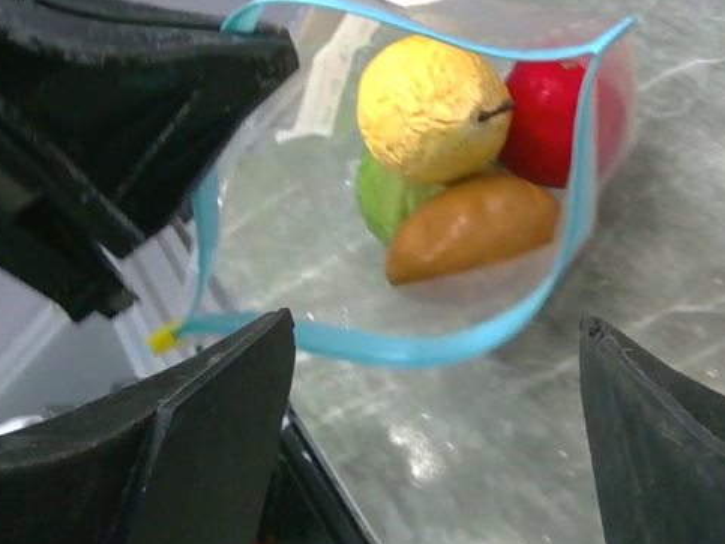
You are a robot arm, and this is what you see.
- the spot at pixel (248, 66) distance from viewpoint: 207 mm
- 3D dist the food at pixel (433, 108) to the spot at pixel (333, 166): 239 mm
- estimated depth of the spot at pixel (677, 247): 346 mm
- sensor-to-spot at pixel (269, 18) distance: 204 mm
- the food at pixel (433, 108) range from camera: 275 mm
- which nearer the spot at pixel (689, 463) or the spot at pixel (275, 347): the spot at pixel (689, 463)
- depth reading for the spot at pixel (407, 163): 294 mm
